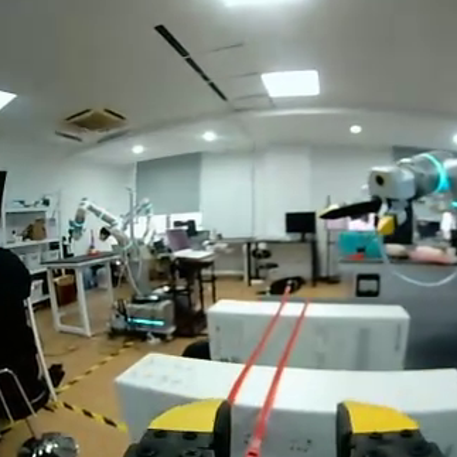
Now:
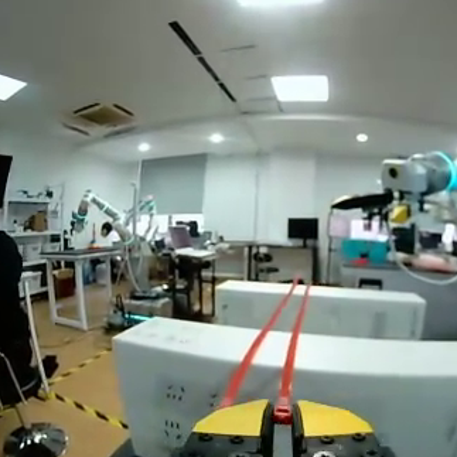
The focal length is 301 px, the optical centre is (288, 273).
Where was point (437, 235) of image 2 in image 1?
[435, 223]
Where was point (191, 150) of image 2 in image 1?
[186, 150]
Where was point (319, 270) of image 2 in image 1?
[318, 264]
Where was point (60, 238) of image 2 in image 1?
[59, 245]
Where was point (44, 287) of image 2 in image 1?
[46, 295]
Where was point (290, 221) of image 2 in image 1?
[288, 215]
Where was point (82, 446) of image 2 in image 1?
[93, 453]
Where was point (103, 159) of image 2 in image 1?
[98, 163]
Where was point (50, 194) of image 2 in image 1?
[46, 202]
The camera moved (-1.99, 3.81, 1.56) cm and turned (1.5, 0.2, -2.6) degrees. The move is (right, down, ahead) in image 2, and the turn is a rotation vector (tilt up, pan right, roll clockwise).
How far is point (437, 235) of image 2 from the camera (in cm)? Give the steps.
Match in image 1: (435, 223)
Lens distortion: too large to triangulate
Depth ≈ 488.8 cm
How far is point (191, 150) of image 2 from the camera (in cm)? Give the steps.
Match in image 1: (186, 150)
Lens distortion: too large to triangulate
Depth ≈ 480.8 cm
